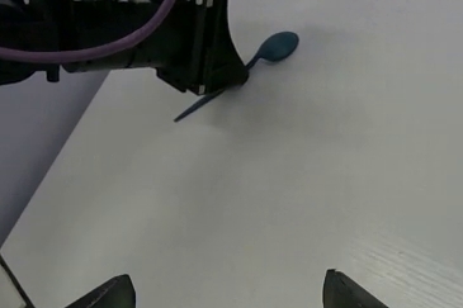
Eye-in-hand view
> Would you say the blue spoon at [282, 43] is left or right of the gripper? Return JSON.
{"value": "right"}
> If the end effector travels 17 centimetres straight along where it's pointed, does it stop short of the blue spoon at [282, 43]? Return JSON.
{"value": true}
